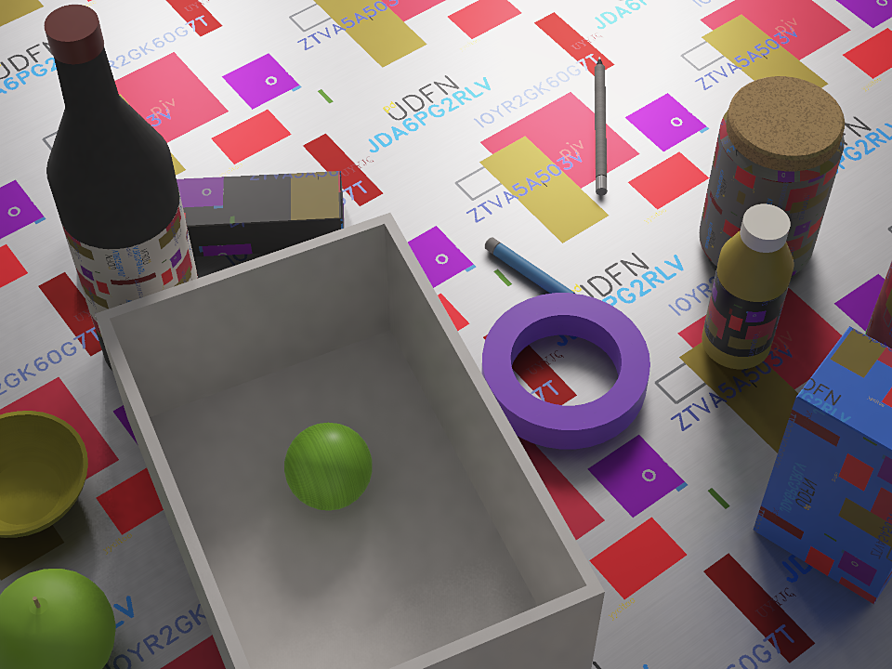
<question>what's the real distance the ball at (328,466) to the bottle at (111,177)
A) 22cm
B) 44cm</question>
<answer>A) 22cm</answer>
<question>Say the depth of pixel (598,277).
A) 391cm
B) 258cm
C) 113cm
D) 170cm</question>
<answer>C) 113cm</answer>
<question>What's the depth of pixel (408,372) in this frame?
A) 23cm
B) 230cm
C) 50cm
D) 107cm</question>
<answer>D) 107cm</answer>
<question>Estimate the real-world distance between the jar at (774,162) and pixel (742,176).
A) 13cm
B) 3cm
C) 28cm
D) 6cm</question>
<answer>B) 3cm</answer>
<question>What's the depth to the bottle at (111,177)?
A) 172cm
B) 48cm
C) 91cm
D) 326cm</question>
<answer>C) 91cm</answer>
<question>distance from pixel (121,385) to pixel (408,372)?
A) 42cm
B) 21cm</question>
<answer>B) 21cm</answer>
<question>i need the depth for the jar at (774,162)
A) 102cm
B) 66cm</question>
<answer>A) 102cm</answer>
